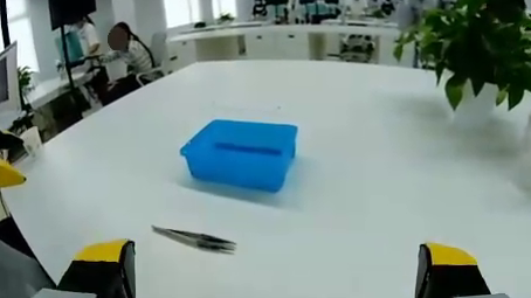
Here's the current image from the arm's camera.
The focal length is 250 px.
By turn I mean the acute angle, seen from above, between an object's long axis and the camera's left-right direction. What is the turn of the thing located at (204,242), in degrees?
Roughly 18°.
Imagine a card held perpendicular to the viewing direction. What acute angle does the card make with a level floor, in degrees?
Roughly 58°.
